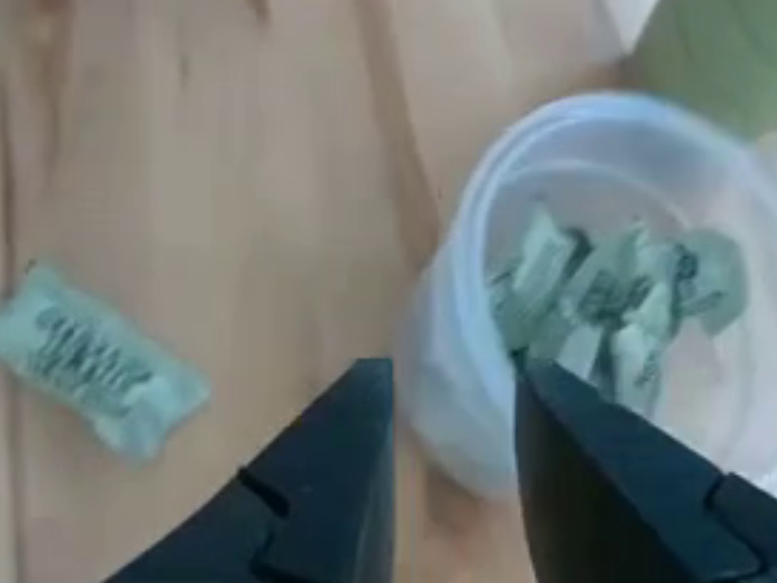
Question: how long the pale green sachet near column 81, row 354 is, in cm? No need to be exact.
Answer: around 6 cm

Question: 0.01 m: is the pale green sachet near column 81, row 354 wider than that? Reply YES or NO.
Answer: YES

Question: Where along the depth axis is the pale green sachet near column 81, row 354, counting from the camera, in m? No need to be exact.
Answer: Somewhere near 0.25 m.

